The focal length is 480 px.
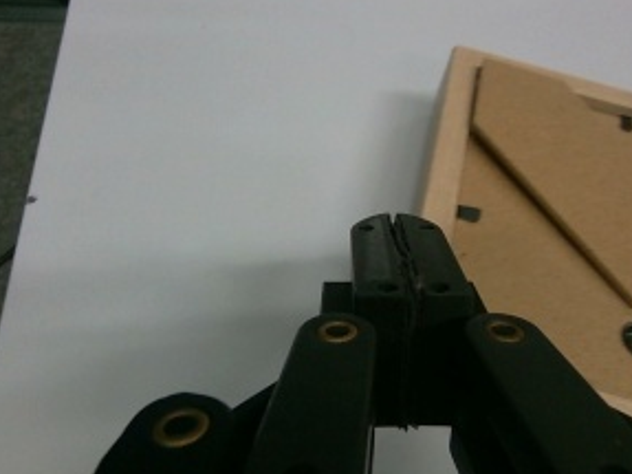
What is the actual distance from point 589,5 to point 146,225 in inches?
9.51

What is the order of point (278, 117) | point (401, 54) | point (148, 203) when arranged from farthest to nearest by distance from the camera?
point (401, 54)
point (278, 117)
point (148, 203)

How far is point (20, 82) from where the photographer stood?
1.145 meters

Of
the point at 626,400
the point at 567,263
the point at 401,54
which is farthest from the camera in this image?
the point at 401,54

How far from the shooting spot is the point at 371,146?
177 mm

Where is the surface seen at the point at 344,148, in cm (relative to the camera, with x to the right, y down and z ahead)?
(1.1, -3.2, 17.5)

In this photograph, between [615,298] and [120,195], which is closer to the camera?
[615,298]

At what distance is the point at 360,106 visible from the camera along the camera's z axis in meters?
0.187

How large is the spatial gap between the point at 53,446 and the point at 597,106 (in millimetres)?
194

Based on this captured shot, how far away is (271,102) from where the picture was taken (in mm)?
185

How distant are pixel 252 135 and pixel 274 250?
1.92 inches

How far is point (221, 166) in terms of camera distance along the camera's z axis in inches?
6.61

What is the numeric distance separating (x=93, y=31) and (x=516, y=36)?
0.610 ft

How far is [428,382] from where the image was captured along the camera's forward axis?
0.074m

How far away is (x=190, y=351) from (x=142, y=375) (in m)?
0.013

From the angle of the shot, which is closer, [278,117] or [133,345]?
[133,345]

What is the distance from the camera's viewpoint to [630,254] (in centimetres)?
12.6

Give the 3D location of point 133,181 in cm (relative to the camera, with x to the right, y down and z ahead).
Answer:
(-6.0, -1.8, 16.2)

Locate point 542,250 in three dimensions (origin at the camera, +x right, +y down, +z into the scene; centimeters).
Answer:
(6.3, 0.4, 12.8)

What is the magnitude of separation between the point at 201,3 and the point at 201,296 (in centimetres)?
14.2

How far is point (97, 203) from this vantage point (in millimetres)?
157

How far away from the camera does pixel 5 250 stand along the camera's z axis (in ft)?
3.030

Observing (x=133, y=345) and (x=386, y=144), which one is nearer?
(x=133, y=345)
